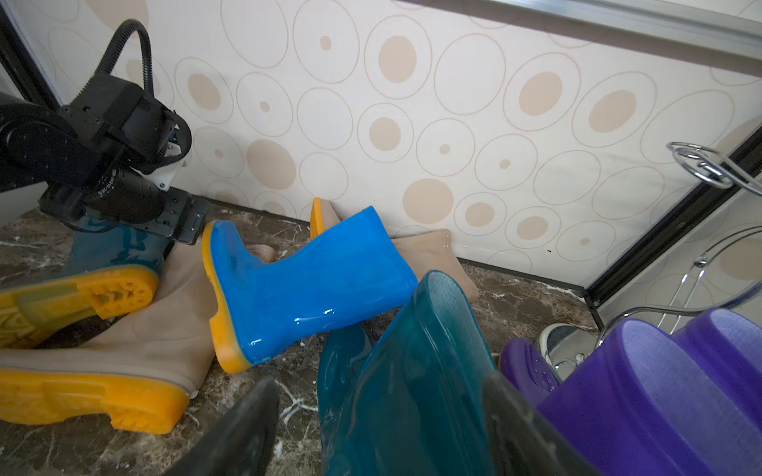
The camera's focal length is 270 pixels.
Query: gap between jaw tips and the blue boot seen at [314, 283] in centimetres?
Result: 30.4
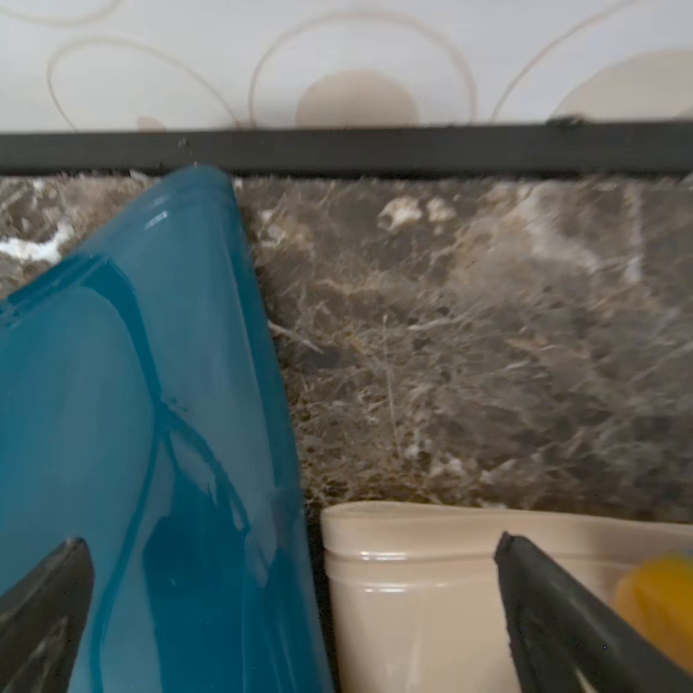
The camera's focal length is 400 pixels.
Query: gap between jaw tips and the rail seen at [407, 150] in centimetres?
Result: 16.2
